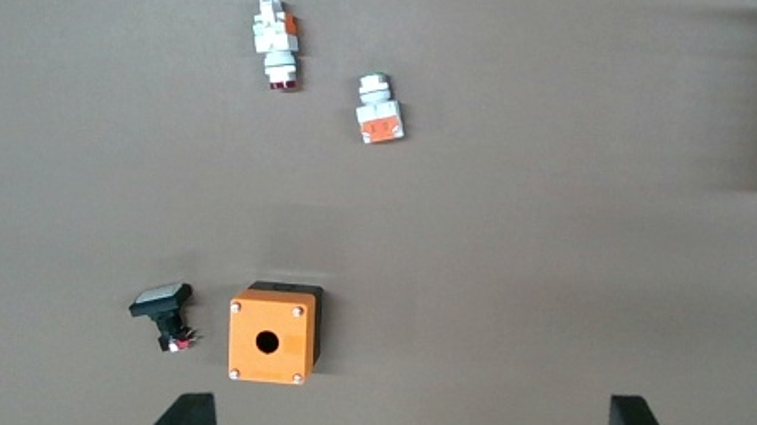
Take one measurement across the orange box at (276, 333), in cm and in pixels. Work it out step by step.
Physical span ≈ 8.1 cm
Opposite edges: (229, 330), (318, 336)
Span in the image = √((318 - 229)² + (336 - 330)²) = 89 px
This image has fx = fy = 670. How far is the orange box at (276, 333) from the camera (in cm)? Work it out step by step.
Depth = focal length · physical span / span in the image = 670 · 8.1 / 89 = 61.0 cm
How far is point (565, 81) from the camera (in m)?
0.63
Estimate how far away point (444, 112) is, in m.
0.64
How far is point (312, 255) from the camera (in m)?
0.66
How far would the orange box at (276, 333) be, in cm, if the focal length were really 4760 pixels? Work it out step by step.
Depth = focal length · physical span / span in the image = 4760 · 8.1 / 89 = 433.2 cm
